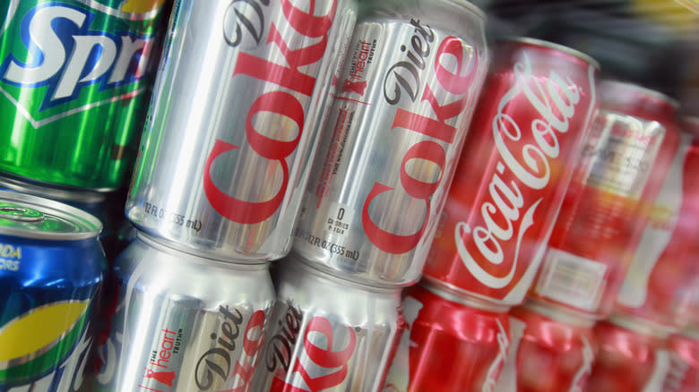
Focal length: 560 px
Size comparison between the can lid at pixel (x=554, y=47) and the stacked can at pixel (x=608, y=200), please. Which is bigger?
The stacked can.
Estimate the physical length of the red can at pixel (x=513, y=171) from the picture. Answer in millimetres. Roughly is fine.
126 millimetres.
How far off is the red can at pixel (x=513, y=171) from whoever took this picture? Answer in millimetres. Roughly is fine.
265 millimetres.
